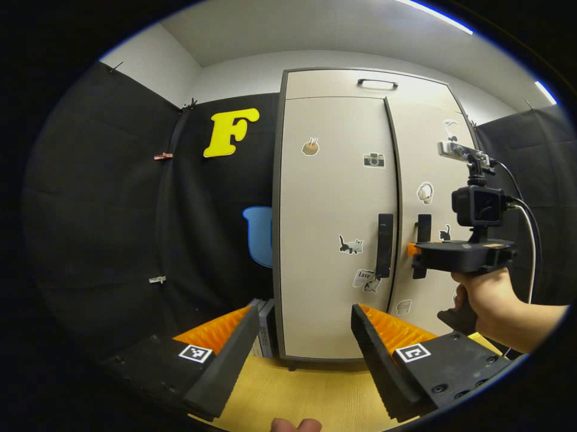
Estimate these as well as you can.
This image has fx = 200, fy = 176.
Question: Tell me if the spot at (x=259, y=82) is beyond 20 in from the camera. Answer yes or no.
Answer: yes

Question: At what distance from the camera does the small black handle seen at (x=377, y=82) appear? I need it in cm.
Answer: 36.7 cm

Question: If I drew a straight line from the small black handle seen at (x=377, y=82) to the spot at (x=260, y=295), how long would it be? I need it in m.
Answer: 1.054 m

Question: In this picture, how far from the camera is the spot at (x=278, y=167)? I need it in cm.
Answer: 41.7 cm

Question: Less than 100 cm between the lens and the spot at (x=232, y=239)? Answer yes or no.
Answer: yes

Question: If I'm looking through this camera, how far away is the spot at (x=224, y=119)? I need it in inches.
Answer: 34.5 in

